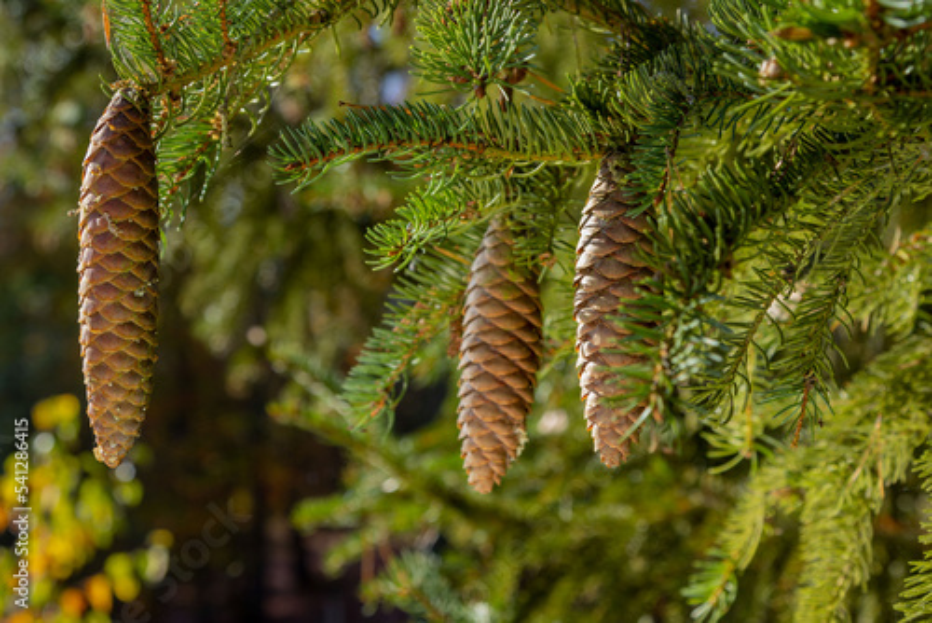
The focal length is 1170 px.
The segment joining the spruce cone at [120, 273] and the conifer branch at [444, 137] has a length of 0.123m.
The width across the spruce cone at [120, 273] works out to 0.027m.
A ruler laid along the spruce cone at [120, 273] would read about 0.130m.
